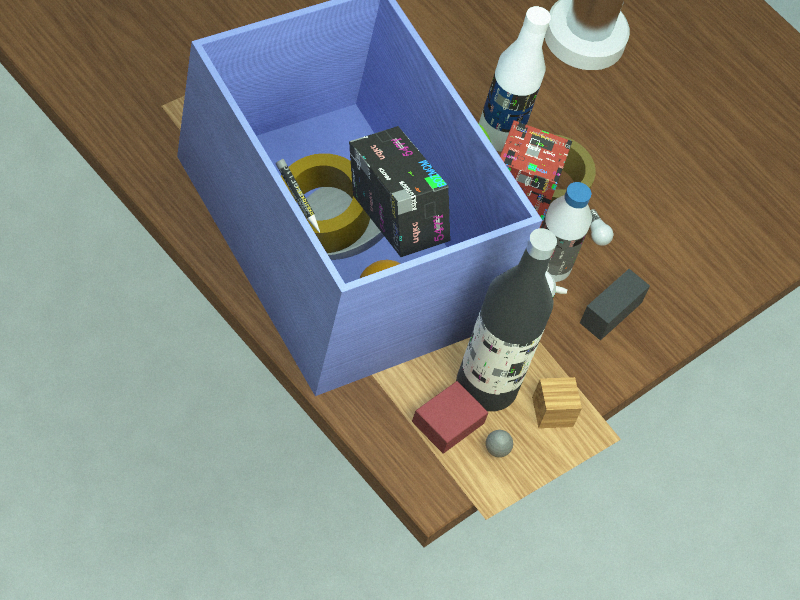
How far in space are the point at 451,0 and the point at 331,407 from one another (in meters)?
0.680

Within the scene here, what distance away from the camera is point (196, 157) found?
2.490 m

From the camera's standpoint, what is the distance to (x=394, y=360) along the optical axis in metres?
2.420

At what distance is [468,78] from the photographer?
8.877 feet

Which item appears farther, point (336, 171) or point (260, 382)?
point (260, 382)

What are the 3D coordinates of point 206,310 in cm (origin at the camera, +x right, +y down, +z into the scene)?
(-32.8, 1.8, 344.7)

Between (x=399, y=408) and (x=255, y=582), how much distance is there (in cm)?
87.1

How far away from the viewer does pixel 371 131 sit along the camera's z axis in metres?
2.624

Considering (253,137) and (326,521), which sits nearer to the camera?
(253,137)

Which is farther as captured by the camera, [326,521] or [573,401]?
[326,521]

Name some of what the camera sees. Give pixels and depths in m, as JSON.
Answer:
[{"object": "bottle", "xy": [568, 228], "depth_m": 2.453}, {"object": "marker", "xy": [297, 192], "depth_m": 2.363}]

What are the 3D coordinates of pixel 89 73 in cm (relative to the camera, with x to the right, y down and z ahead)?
(-39.7, -29.0, 260.3)

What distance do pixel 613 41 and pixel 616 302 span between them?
1.408 feet

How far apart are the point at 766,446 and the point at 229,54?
1457 millimetres

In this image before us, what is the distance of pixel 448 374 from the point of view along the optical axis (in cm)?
243.9

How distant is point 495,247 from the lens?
7.577ft

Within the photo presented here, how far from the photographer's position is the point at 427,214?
228.0 cm

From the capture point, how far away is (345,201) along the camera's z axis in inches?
98.08
